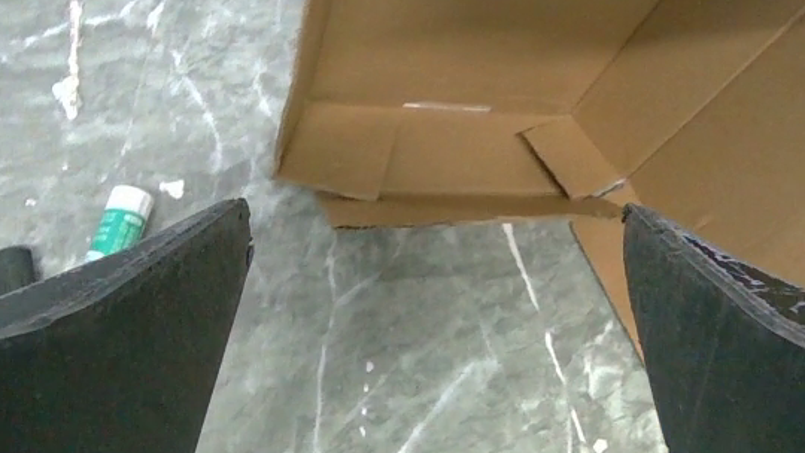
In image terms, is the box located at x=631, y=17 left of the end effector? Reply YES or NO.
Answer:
NO
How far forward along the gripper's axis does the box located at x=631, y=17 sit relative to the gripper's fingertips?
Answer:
8.2 inches
